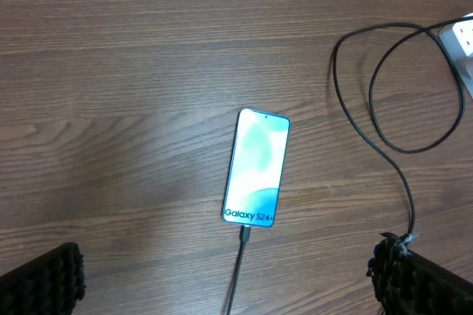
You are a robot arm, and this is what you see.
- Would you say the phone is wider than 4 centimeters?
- Yes
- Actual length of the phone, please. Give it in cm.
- Approx. 15.7 centimeters
